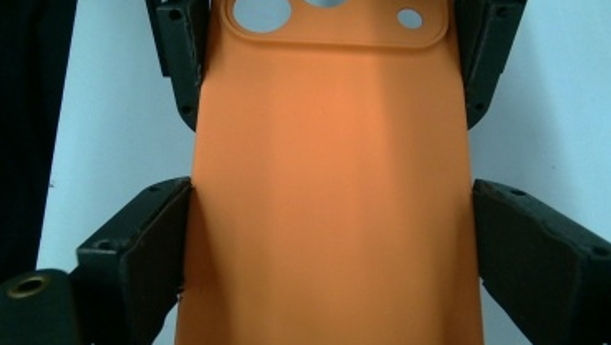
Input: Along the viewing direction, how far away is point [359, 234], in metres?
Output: About 0.083 metres
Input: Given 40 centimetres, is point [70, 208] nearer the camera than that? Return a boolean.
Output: True
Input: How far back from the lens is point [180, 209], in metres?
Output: About 0.078 metres
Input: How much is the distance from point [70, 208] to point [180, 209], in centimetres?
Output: About 13.5 centimetres
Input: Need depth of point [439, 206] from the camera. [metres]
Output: About 0.085 metres
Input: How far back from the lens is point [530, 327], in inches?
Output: About 2.7 inches
